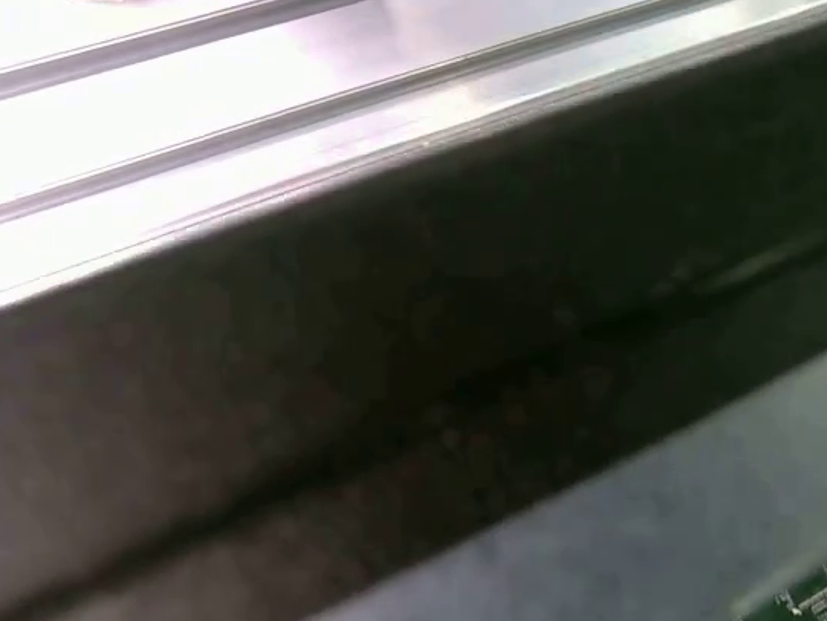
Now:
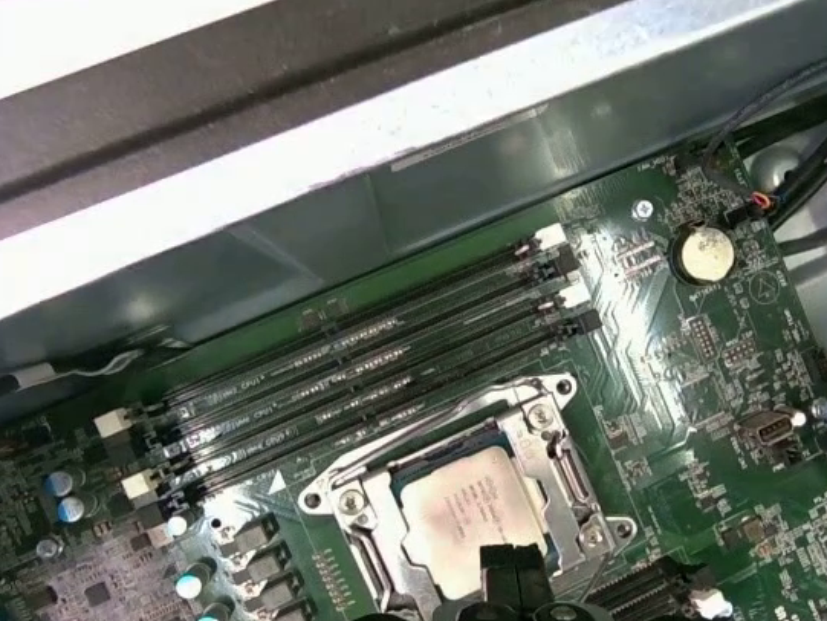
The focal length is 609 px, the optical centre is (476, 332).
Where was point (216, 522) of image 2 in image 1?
out of view
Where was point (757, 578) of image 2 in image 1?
out of view
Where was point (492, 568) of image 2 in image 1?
out of view
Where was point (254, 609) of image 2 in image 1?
out of view
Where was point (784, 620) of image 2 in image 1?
out of view
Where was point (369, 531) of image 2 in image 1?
out of view
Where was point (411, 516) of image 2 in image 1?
out of view
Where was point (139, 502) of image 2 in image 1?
out of view
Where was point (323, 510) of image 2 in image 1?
out of view
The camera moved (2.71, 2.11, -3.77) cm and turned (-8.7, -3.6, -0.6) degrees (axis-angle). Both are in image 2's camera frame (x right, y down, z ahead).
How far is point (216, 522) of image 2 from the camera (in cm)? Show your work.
Same point in image 1: out of view, so can't triangulate
Depth ~ 20.0 cm
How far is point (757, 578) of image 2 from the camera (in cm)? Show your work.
Same point in image 1: out of view, so can't triangulate
Depth ~ 22.2 cm
